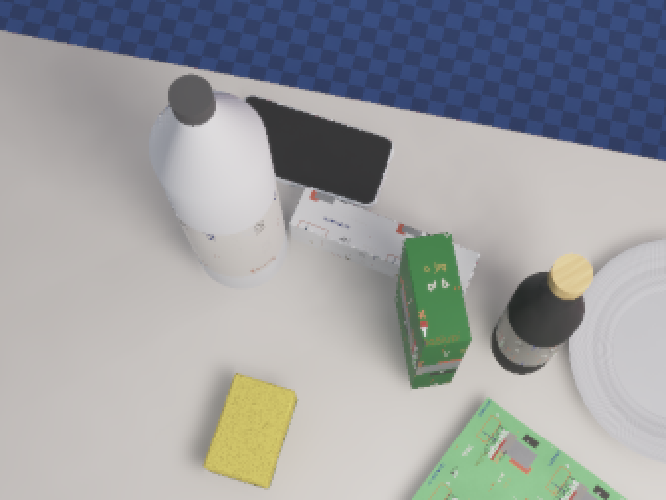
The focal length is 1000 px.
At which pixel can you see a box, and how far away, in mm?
[431,310], 769 mm

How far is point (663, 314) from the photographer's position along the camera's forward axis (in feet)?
3.097

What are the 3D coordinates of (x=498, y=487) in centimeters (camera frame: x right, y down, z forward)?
(14.9, 21.3, 87.7)

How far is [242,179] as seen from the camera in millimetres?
743

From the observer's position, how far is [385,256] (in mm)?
927

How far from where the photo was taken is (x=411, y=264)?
0.781m

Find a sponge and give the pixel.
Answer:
[250, 431]

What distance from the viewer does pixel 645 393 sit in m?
0.920

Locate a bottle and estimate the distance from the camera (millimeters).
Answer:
(221, 183), 737 millimeters

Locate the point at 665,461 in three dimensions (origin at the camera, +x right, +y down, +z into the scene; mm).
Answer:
(302, 191, 881)

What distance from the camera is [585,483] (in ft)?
2.874

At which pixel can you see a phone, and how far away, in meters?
[324, 153], 0.999 meters

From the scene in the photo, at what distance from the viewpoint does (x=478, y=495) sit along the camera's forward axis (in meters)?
0.875

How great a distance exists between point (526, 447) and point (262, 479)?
239 mm

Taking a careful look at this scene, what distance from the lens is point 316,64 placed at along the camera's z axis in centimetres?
183.0
